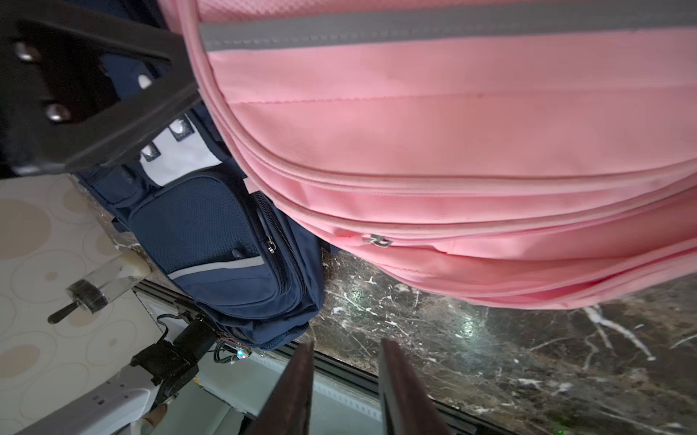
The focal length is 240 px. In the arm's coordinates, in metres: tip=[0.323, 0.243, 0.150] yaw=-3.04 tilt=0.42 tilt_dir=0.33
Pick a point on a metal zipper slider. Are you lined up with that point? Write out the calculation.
Metal zipper slider: pixel (377, 239)
Where the gripper would land: (390, 253)
Offset right in the image ≈ -0.009 m
Offset up in the image ≈ 0.005 m
Image right, in the arm's axes = (cos(yaw), sin(yaw)) = (cos(-3.04), sin(-3.04)) = (-0.995, -0.101)
Image up, in the arm's axes = (-sin(yaw), cos(yaw)) = (0.101, -0.995)
Move = offset right × image right + offset up × image up = -0.009 × (-0.995, -0.101) + 0.005 × (0.101, -0.995) = (0.009, -0.004) m
Goal = tip + move = (0.323, 0.243) + (0.009, -0.004) = (0.332, 0.239) m
Distance to move = √(0.009² + (-0.004)²) = 0.010 m
Lined up (within 0.02 m)? 0.010 < 0.02, so yes
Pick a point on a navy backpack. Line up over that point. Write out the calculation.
Navy backpack: pixel (210, 233)
Where the gripper would land: (390, 253)
Offset right in the image ≈ -0.214 m
Offset up in the image ≈ -0.072 m (measured in the arm's xy plane; from this camera angle, the point appears above the landing spot)
Image right, in the arm's axes = (cos(yaw), sin(yaw)) = (cos(-3.04), sin(-3.04)) = (-0.995, -0.101)
Image up, in the arm's axes = (-sin(yaw), cos(yaw)) = (0.101, -0.995)
Move = offset right × image right + offset up × image up = -0.214 × (-0.995, -0.101) + (-0.072) × (0.101, -0.995) = (0.206, 0.093) m
Goal = tip + move = (0.323, 0.243) + (0.206, 0.093) = (0.529, 0.336) m
Distance to move = √(0.206² + 0.093²) = 0.226 m
Lined up before the move (within 0.02 m)? 0.226 ≥ 0.02, so no
